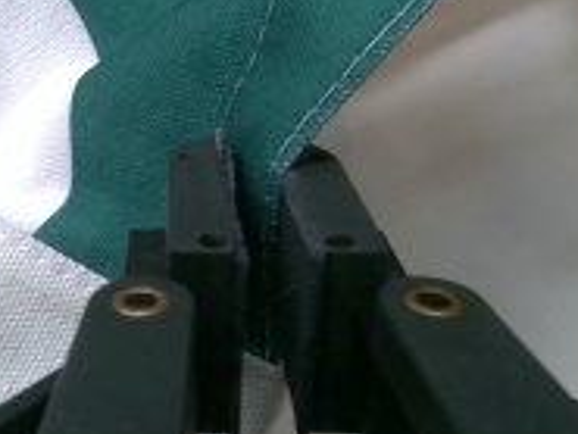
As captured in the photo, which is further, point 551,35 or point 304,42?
point 551,35

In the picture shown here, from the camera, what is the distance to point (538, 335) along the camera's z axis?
0.24 meters

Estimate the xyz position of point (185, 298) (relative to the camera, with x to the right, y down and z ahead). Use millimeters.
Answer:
(-11, 9, 72)

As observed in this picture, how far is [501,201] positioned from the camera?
24.2 centimetres

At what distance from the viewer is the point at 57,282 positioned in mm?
85

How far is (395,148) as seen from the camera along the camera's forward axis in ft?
0.78

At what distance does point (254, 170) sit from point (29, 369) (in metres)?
0.04

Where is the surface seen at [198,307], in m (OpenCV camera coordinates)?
(-0.010, 0.010, 0.077)

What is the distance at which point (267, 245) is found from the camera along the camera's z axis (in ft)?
0.31

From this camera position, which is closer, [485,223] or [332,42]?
[332,42]

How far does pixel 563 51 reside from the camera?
0.814ft

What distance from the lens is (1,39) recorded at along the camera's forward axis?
13.6 cm

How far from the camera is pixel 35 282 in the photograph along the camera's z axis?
0.280 ft

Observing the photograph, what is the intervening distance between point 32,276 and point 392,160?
0.17 meters

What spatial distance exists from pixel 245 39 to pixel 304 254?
4.2cm

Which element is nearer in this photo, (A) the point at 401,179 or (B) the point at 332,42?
(B) the point at 332,42

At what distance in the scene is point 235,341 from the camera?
0.08 meters

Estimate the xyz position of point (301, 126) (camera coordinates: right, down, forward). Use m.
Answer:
(0.001, -0.012, 0.094)

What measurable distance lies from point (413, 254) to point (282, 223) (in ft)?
0.48

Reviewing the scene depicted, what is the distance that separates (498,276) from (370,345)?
0.545 feet

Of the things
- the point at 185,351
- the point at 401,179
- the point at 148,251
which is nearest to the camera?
the point at 185,351

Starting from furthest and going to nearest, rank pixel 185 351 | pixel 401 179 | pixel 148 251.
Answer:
1. pixel 401 179
2. pixel 148 251
3. pixel 185 351
